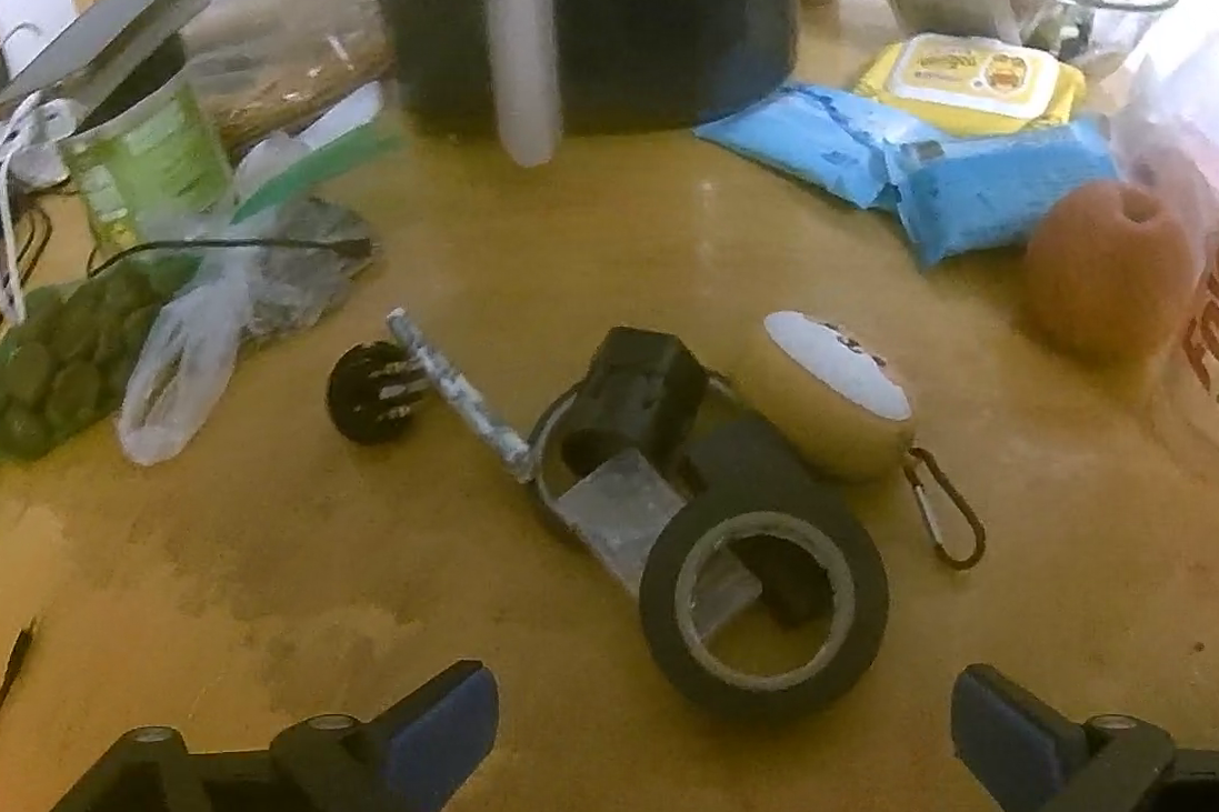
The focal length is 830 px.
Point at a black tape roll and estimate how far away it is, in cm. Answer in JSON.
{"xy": [809, 520], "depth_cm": 24.4}
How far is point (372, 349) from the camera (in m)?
0.297
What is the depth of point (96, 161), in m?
0.333
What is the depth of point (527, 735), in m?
0.243
